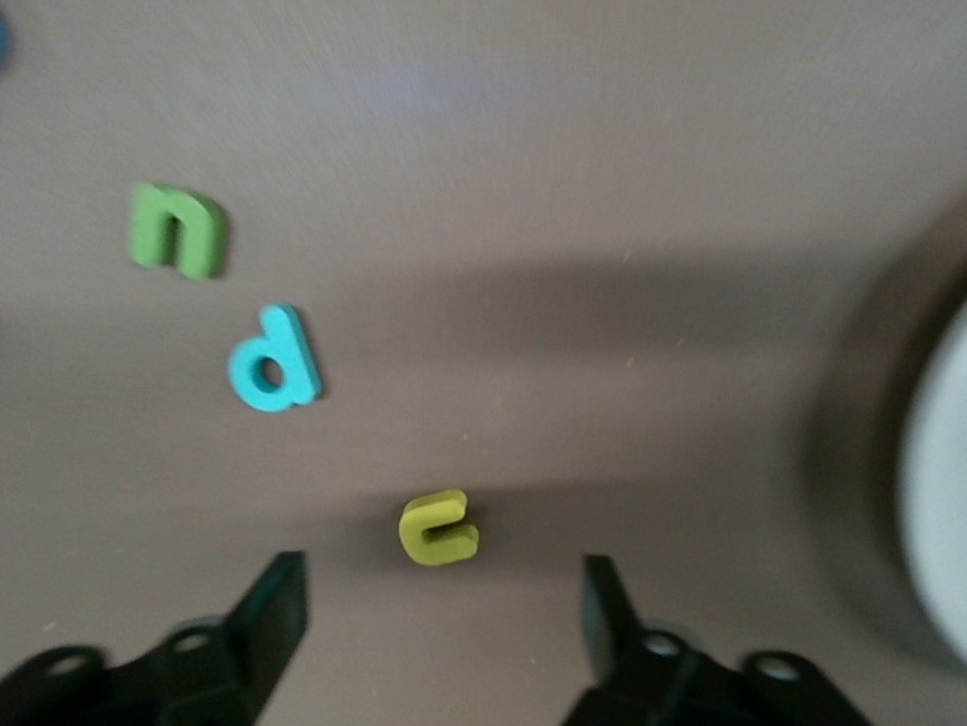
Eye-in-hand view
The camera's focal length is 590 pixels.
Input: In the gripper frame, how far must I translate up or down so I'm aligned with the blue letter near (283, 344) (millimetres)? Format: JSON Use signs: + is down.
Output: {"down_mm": -64}
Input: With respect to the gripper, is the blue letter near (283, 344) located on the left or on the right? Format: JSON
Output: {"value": "left"}
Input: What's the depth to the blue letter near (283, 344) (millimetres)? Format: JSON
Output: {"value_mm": 180}
